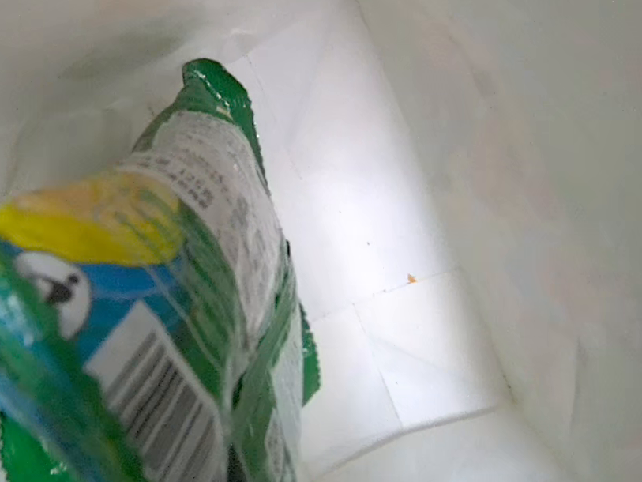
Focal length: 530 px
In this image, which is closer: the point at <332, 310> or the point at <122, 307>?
The nearer one is the point at <122, 307>.
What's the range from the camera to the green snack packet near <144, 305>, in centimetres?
7 centimeters, roughly.
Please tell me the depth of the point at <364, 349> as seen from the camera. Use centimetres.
Depth: 27 centimeters.
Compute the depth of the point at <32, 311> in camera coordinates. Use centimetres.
It's about 6 centimeters away.
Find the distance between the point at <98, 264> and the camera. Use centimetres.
Close to 7 centimeters.
